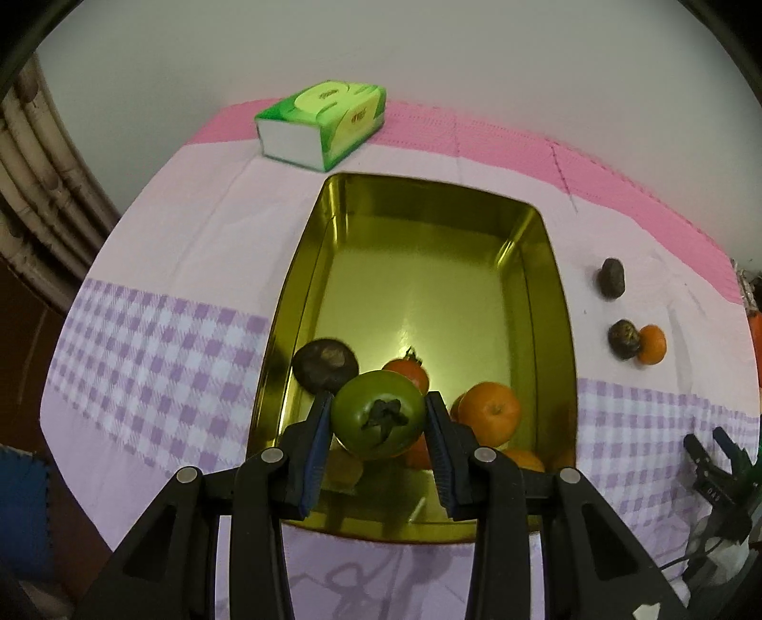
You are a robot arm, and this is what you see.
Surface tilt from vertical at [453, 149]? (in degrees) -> 90
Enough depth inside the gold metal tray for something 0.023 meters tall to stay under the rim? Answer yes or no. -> yes
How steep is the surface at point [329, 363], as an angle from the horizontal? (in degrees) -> 18
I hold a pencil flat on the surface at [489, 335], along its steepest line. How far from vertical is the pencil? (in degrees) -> 89
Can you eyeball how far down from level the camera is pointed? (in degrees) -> 63
